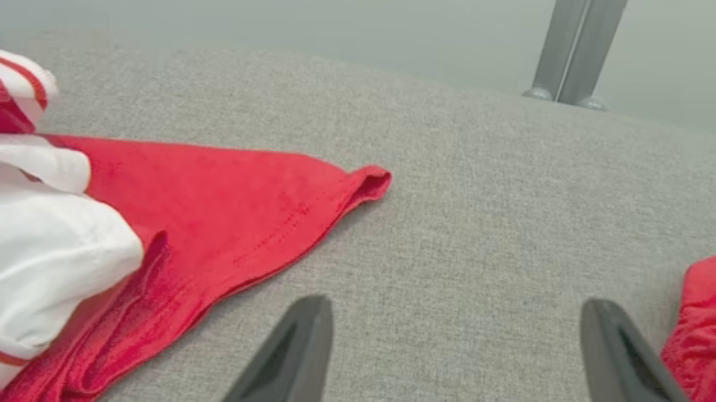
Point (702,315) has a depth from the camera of 0.235 m.
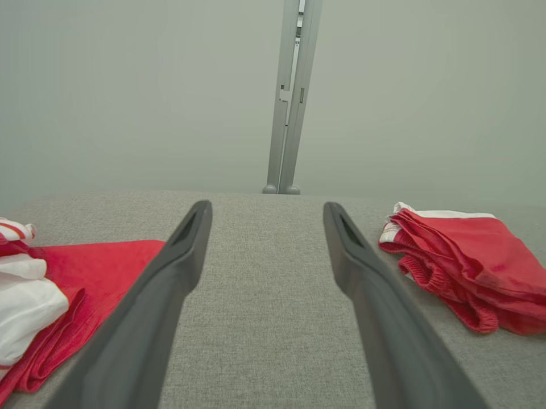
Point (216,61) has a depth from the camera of 0.607 m.
